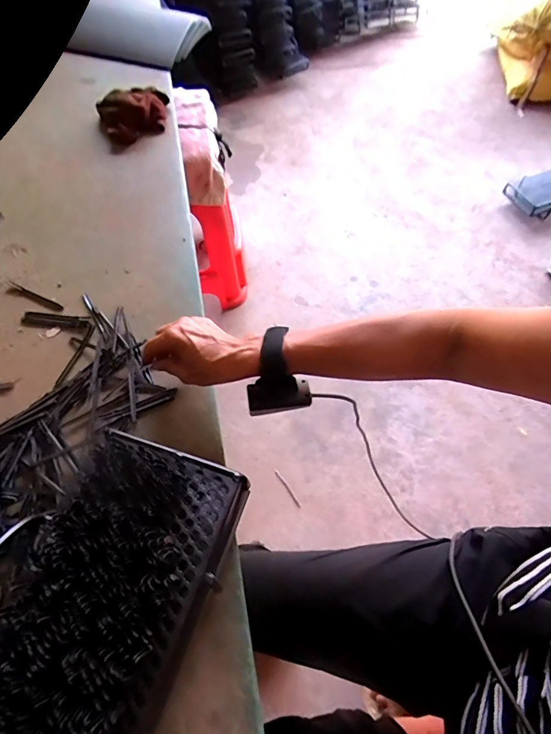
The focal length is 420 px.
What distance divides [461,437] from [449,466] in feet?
0.424

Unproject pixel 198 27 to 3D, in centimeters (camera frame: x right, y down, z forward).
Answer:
(-16.1, -71.1, 87.2)

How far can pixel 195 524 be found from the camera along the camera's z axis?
34.7 cm

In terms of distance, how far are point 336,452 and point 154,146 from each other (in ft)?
2.564

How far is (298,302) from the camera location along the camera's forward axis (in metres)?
1.247

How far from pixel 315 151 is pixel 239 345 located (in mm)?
1414

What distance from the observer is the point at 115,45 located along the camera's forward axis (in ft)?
3.264

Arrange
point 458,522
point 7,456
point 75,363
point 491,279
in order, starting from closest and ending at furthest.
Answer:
point 7,456 → point 75,363 → point 458,522 → point 491,279

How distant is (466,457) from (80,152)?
1.077 metres

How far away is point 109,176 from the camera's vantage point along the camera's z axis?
699 millimetres

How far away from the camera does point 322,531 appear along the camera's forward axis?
3.193ft

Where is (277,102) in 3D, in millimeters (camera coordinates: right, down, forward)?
(8, -1057, 1659)

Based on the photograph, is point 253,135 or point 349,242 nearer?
point 349,242

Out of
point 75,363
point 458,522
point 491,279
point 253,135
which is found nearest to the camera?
point 75,363

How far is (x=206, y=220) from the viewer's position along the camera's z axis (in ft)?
3.361

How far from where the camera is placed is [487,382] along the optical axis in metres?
0.362

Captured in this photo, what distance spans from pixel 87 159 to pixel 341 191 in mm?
979

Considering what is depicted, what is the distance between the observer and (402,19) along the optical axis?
1.856 m

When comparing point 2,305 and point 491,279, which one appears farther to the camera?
point 491,279

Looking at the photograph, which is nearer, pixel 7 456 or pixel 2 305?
pixel 7 456

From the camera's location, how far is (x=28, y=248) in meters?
0.622

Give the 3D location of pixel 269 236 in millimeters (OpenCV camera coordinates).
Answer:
(-19, -443, 1408)

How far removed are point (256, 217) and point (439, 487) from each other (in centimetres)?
104.6
